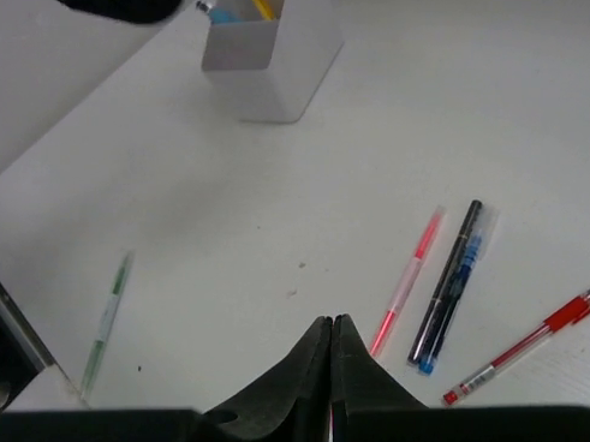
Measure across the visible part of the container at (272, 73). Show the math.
True size ≈ 15.1 cm
Opposite edges: (206, 48), (340, 48)
Apparent size = 340 − 206 = 134 px
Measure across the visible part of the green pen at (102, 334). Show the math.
True size ≈ 14.8 cm
Opposite edges: (82, 395), (130, 253)
Apparent size = √((130 − 82)² + (395 − 253)²) = 150 px
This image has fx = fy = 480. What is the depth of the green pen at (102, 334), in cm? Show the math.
Distance from the camera = focal length × true size ÷ apparent size = 480 × 14.8 ÷ 150 = 47.4 cm
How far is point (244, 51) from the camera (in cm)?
50.8
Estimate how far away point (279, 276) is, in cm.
41.3
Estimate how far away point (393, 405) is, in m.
0.079
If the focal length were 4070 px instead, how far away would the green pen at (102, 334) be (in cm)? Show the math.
Distance from the camera = focal length × true size ÷ apparent size = 4070 × 14.8 ÷ 150 = 401.6 cm
